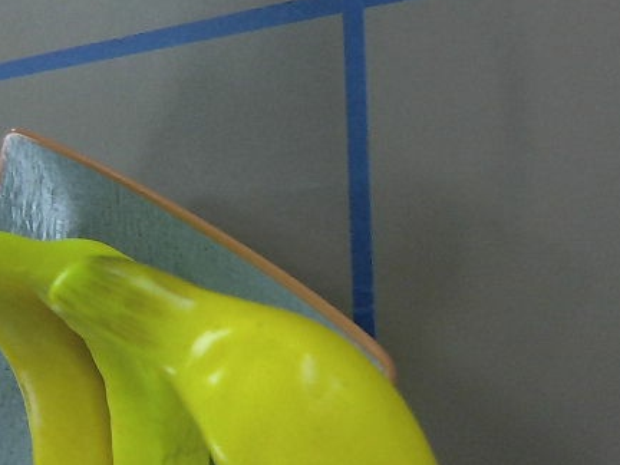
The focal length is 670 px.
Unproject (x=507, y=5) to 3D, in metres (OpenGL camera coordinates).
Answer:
(0.080, 0.092, -0.272)

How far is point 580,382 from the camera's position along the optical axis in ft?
0.840

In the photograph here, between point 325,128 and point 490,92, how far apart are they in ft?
0.246

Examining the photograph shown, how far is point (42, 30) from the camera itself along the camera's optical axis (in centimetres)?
38.6

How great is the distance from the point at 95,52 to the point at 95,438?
0.213 m

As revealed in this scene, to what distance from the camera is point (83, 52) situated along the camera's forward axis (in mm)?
372

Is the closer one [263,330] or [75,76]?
[263,330]

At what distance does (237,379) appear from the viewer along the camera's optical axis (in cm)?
14.0

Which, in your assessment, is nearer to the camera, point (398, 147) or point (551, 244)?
point (551, 244)

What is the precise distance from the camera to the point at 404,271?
0.289 metres

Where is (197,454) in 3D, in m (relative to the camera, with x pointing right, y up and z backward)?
(-0.042, -0.083, -0.247)

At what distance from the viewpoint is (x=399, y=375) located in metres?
0.288

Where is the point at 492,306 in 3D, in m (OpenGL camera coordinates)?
(0.075, -0.030, -0.271)

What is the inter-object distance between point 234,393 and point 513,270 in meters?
0.164

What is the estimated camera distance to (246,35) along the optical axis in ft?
1.070

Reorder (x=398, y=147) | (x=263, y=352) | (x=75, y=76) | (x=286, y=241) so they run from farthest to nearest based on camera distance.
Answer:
(x=75, y=76), (x=286, y=241), (x=398, y=147), (x=263, y=352)

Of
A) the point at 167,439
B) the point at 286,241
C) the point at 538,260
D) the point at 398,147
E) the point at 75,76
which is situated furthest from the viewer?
the point at 75,76

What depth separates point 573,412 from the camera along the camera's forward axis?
0.257 meters

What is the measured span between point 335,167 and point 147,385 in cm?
12.7

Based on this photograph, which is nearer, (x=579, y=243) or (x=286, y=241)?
(x=579, y=243)

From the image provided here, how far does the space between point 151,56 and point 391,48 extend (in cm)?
13.2

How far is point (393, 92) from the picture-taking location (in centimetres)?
29.2

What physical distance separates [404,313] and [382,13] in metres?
0.132
